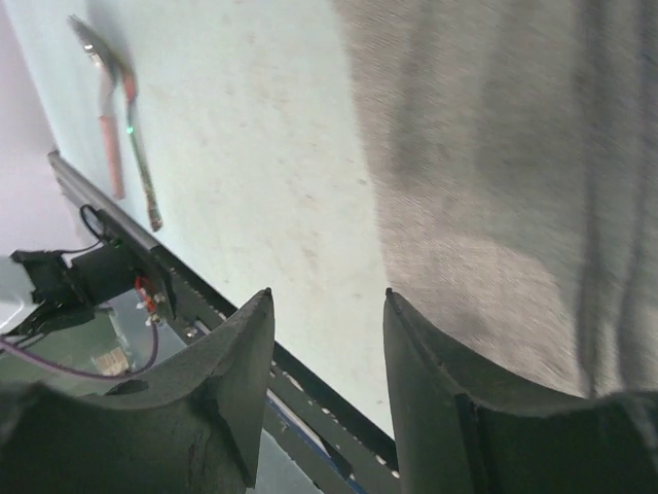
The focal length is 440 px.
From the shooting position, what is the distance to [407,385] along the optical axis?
10.0 centimetres

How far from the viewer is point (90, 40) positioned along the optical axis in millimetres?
333

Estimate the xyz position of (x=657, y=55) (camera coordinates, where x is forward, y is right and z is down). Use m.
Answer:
(0.106, 0.080, -0.047)

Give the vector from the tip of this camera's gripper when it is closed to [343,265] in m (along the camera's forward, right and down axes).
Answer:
(0.091, 0.008, -0.007)

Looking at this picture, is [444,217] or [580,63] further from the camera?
[444,217]

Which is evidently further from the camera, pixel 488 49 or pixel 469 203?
pixel 469 203

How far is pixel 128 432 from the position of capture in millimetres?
46

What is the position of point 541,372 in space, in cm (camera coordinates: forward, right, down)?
(17.1, 8.3, 4.9)

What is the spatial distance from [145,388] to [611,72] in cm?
13.2

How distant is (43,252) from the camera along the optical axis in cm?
48.7

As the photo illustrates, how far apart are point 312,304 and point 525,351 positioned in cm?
14.2

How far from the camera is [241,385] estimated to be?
0.091 m

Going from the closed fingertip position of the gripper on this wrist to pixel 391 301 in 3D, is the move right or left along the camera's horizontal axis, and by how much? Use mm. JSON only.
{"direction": "right", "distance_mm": 19}

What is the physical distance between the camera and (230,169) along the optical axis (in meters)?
0.290

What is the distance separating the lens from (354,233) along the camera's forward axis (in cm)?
22.2

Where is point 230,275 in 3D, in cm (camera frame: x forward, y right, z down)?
(36.3, -8.0, 2.3)

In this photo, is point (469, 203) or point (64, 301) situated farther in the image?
point (64, 301)

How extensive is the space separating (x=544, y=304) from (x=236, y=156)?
19.6cm

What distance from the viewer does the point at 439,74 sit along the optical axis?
152 millimetres

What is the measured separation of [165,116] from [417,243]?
0.767 ft

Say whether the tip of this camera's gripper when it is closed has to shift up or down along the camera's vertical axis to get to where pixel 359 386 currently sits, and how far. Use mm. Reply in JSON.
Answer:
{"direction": "down", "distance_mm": 72}

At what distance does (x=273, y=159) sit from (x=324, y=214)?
4.5cm

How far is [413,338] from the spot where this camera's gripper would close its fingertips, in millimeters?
53

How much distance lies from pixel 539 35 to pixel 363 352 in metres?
0.188

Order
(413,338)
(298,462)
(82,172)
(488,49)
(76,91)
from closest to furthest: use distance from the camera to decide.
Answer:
(413,338), (488,49), (298,462), (76,91), (82,172)

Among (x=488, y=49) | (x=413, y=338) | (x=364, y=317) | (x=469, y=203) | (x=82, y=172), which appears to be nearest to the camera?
(x=413, y=338)

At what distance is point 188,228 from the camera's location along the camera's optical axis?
15.44 inches
